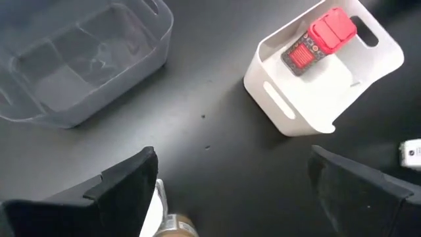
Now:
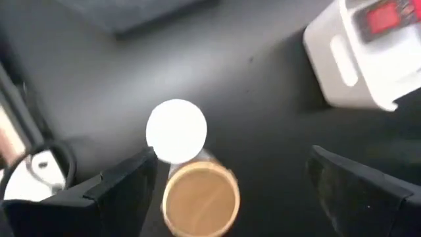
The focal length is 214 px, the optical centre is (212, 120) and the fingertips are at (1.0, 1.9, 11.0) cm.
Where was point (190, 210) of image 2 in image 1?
out of view
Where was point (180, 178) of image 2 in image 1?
out of view
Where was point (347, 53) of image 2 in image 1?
[279, 94]
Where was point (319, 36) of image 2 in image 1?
[255, 83]
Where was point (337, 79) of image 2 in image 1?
[282, 116]
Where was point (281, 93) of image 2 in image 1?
[240, 138]
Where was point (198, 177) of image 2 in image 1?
out of view
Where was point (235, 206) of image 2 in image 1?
out of view
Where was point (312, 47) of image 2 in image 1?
[253, 93]
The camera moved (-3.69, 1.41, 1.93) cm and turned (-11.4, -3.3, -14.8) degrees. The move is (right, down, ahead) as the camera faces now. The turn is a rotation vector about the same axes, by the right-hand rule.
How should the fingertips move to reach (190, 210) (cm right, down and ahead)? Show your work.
Same point in image 1: out of view, so can't triangulate
Estimated depth ≈ 14.2 cm
Right of the camera = (x − centre x) × depth / focal length = (190 − 212) × 14.2 / 214 = -1.5 cm
Down from the camera = (y − centre y) × depth / focal length = (210 − 120) × 14.2 / 214 = 6.0 cm
Offset = (right, down, depth) − fingertips = (-1.5, 6.0, 14.2) − (1.0, 1.9, 11.0) = (-2.5, 4.1, 3.2) cm
Between the fingers? no
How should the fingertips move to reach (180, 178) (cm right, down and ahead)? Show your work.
Same point in image 1: out of view, so can't triangulate
Estimated depth ≈ 14.2 cm
Right of the camera = (x − centre x) × depth / focal length = (180 − 212) × 14.2 / 214 = -2.1 cm
Down from the camera = (y − centre y) × depth / focal length = (178 − 120) × 14.2 / 214 = 3.8 cm
Offset = (right, down, depth) − fingertips = (-2.1, 3.8, 14.2) − (1.0, 1.9, 11.0) = (-3.1, 1.9, 3.2) cm
Between the fingers? no
